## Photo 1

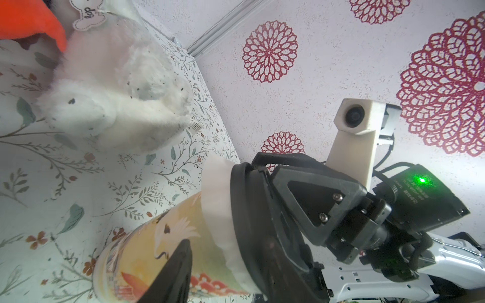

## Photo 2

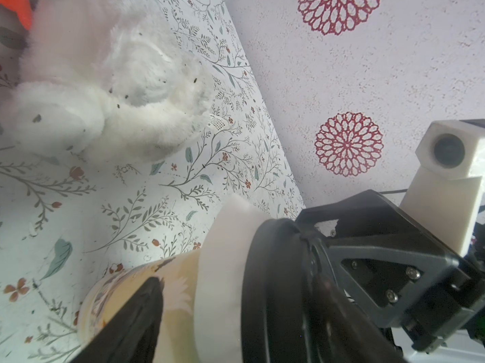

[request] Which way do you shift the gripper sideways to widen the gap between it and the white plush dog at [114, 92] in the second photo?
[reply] Right
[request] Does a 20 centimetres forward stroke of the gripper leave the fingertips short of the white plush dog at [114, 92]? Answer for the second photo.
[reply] No
